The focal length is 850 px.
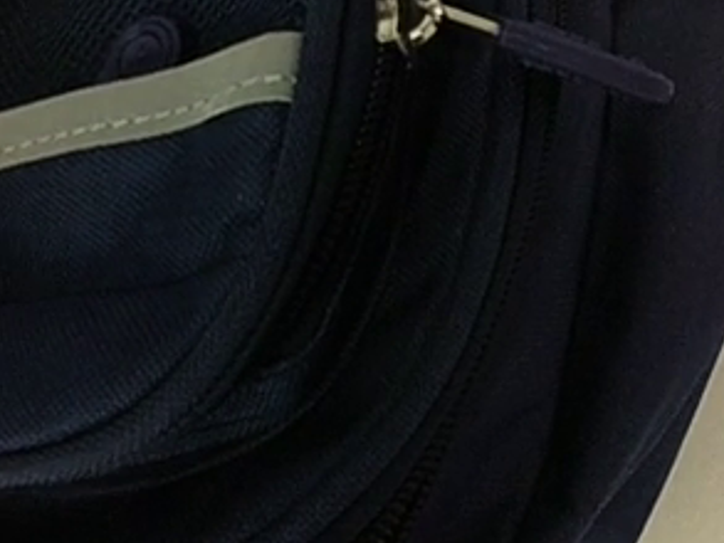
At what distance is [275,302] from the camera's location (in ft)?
0.33

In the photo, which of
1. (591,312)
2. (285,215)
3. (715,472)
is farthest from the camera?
(715,472)

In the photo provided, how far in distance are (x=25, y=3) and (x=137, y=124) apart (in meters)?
0.05

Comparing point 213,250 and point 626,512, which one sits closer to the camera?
point 213,250

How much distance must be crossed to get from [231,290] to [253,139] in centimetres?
1.9

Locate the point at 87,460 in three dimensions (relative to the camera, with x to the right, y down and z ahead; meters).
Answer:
(-0.035, 0.024, 0.102)

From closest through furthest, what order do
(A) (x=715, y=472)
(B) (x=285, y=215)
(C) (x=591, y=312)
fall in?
(B) (x=285, y=215)
(C) (x=591, y=312)
(A) (x=715, y=472)

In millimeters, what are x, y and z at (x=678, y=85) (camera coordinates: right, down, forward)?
(55, -33, 140)

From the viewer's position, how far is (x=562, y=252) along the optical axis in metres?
0.12

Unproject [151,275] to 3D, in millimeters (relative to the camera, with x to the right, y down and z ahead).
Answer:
(-27, 1, 108)

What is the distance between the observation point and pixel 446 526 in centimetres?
11.0

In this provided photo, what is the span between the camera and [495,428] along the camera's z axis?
4.49 inches

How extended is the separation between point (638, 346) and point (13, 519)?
0.10 m

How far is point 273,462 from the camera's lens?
102 millimetres

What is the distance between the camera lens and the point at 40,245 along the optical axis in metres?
0.12

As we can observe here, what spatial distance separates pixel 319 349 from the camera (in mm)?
103

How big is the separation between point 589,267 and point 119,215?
7.0 centimetres

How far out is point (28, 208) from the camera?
121 millimetres

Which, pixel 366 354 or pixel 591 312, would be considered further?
pixel 591 312

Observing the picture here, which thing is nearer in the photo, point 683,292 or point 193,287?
point 193,287

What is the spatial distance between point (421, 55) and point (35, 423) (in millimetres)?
71

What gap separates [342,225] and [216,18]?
0.04 meters

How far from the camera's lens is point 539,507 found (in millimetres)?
120
